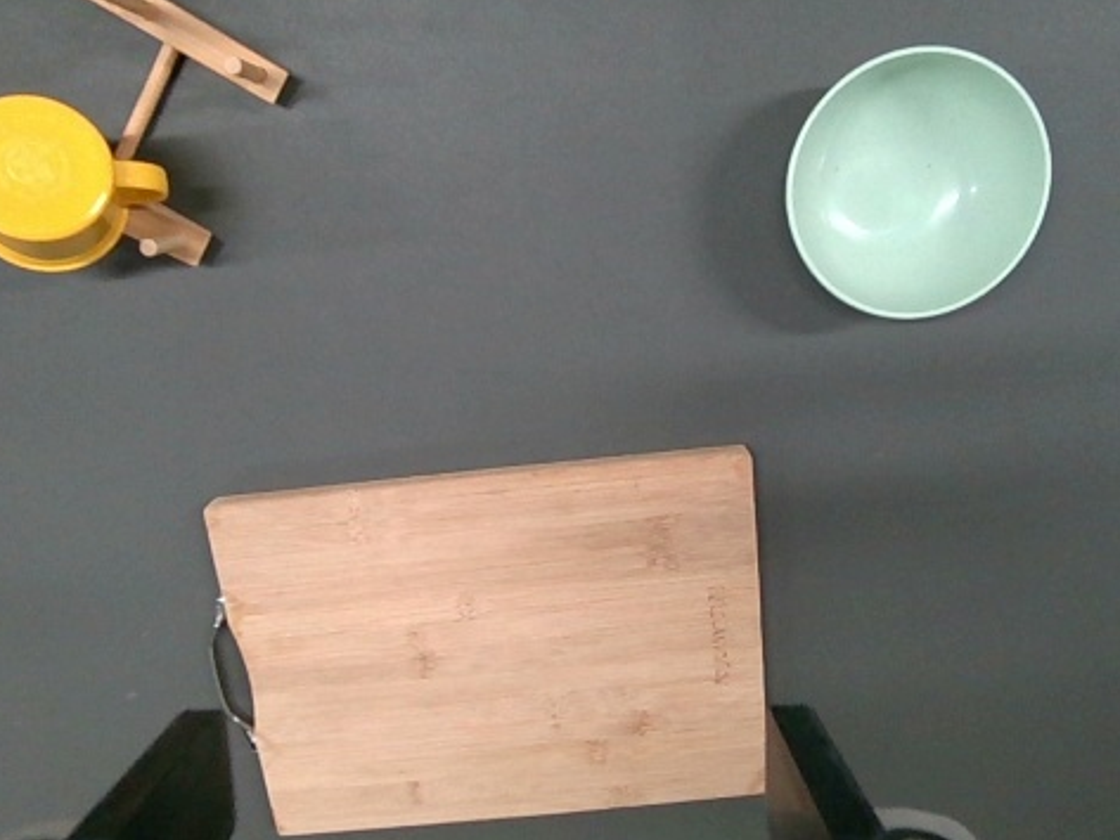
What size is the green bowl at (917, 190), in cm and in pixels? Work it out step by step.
Real span ≈ 13.2 cm
Edges: (830, 93), (1007, 271)
Span in the image = sqrt((1007 - 830)^2 + (271 - 93)^2) = 251 px
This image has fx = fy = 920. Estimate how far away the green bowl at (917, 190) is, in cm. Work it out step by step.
Depth = focal length * real span / span in the image = 920 * 13.2 / 251 = 48.4 cm
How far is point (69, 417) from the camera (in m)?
0.551
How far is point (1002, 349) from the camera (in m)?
0.540
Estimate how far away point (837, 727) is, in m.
0.605
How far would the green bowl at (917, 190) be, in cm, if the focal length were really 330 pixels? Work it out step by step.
Depth = focal length * real span / span in the image = 330 * 13.2 / 251 = 17.4 cm
